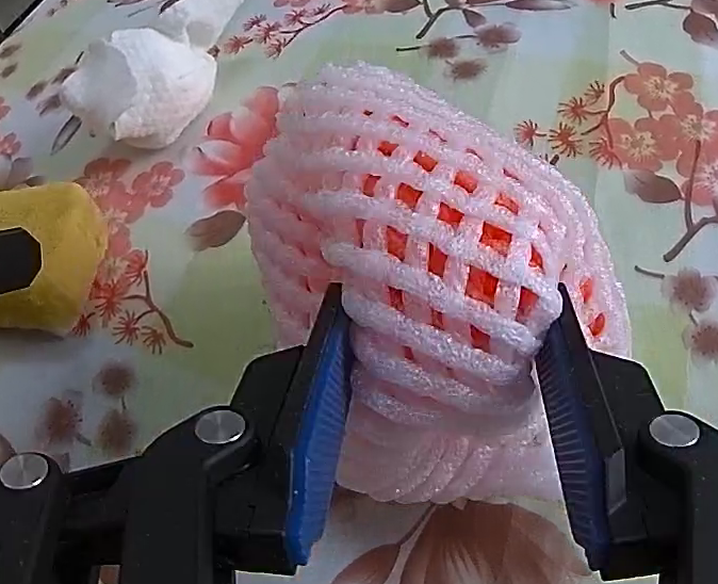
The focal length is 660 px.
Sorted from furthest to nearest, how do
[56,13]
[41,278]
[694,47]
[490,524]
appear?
[56,13], [694,47], [41,278], [490,524]

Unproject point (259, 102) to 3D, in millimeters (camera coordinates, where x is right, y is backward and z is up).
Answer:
(-44, -275, 80)

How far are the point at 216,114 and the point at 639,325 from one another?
0.638 ft

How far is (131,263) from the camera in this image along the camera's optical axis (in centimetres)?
24.0

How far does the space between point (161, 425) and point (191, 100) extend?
0.134 metres

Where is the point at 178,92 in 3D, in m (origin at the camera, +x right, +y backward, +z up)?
(-0.075, -0.252, 0.078)

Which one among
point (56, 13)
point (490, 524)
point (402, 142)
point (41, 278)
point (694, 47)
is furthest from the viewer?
point (56, 13)

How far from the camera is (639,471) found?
0.243 feet

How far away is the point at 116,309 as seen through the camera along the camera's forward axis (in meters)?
0.230

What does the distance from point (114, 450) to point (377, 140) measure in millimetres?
141

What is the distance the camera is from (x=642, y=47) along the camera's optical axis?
0.800 feet

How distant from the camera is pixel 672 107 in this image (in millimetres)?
224

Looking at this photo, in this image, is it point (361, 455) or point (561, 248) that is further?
point (361, 455)

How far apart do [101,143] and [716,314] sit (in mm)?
262

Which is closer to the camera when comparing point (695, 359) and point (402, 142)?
point (402, 142)

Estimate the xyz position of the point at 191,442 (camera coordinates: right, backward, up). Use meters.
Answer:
(-0.021, -0.080, -0.019)

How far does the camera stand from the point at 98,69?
246 millimetres

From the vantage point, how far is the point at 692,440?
0.236ft

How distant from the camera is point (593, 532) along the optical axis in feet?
0.230

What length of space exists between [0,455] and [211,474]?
0.175 m

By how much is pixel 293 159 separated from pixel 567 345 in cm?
6.4

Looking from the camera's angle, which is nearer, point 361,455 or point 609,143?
point 361,455

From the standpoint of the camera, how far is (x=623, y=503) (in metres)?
0.070
